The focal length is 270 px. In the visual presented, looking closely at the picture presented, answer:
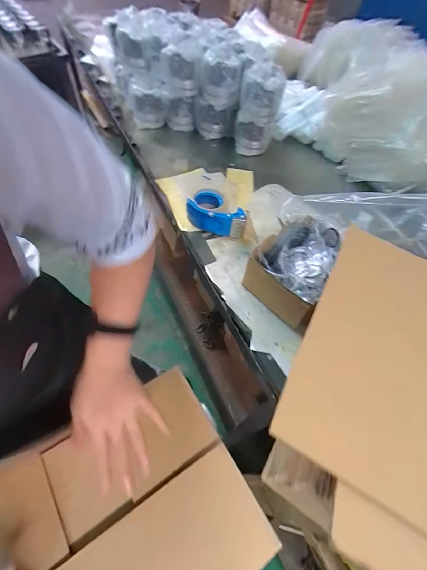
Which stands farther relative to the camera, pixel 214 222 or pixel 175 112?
pixel 175 112

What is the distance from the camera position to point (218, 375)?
2.909 feet

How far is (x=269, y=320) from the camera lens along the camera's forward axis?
55.2cm

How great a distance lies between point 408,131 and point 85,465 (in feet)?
3.313

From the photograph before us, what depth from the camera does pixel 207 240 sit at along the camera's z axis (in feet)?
2.148

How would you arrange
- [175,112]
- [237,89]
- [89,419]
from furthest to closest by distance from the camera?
[175,112], [237,89], [89,419]

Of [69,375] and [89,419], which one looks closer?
[89,419]

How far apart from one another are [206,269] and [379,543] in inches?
19.01

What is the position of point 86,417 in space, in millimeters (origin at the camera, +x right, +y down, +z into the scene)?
(-166, 173, 355)

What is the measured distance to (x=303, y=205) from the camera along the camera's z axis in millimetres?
652

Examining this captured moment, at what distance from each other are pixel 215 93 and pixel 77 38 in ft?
3.479

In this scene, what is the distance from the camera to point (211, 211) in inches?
25.51

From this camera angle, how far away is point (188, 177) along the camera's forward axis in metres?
0.812

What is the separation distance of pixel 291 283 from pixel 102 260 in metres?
0.364

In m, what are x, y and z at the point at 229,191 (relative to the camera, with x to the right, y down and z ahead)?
(0.047, -0.267, 0.782)

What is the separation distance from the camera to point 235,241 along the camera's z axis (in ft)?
2.203

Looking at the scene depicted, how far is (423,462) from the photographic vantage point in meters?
0.324

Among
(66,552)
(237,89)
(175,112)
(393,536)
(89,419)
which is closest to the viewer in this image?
(393,536)

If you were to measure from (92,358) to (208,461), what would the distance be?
11.38 inches

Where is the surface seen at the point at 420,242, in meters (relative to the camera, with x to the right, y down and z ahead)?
(0.455, -0.092, 0.599)

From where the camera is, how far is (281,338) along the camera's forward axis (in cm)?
52.3

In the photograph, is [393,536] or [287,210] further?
[287,210]

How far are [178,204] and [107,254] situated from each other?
457 mm
